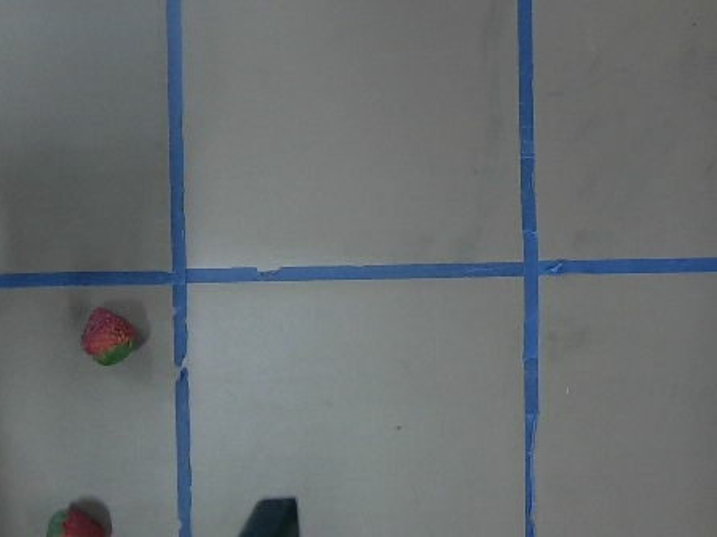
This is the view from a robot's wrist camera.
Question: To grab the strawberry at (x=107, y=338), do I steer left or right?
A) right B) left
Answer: B)

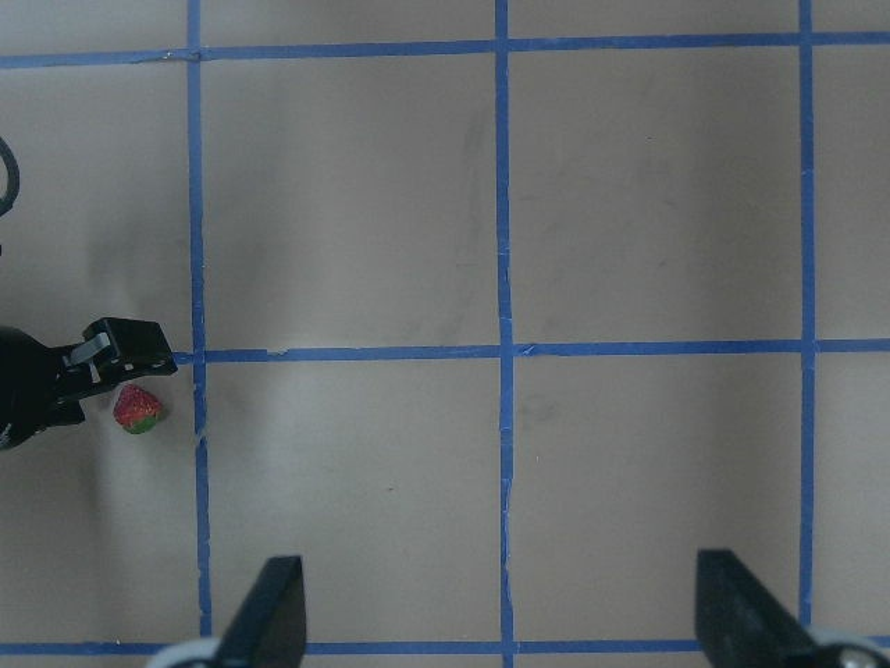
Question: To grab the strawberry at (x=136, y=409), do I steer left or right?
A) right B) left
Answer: B)

